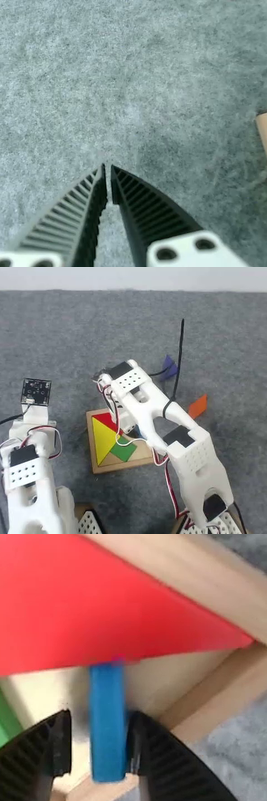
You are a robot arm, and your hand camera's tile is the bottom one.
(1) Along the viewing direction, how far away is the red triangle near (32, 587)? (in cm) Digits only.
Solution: 8.5
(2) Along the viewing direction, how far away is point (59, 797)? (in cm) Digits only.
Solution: 15.5
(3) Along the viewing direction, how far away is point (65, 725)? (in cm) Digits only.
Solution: 11.3
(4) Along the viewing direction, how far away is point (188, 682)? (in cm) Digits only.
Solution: 11.5
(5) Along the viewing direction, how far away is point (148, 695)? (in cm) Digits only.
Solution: 11.9
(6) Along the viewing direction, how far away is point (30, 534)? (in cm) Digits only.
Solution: 7.7
